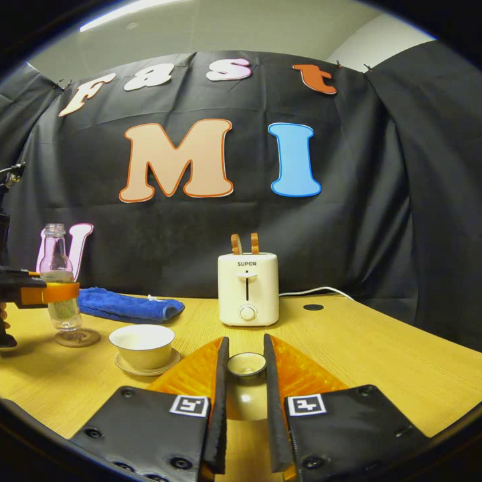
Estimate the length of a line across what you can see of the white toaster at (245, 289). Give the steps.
Actual span ≈ 13.5 cm
Opposite edges: (218, 290), (278, 288)
Span in the image = sqrt((278 - 218)^2 + (290 - 288)^2) = 60 px
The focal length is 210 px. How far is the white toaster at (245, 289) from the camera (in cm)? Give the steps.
Distance from the camera = focal length * actual span / span in the image = 210 * 13.5 / 60 = 47.2 cm
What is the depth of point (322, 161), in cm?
72.0
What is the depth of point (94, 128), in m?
0.614
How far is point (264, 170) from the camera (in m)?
0.708
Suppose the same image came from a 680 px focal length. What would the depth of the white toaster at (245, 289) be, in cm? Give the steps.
Distance from the camera = focal length * actual span / span in the image = 680 * 13.5 / 60 = 153.0 cm
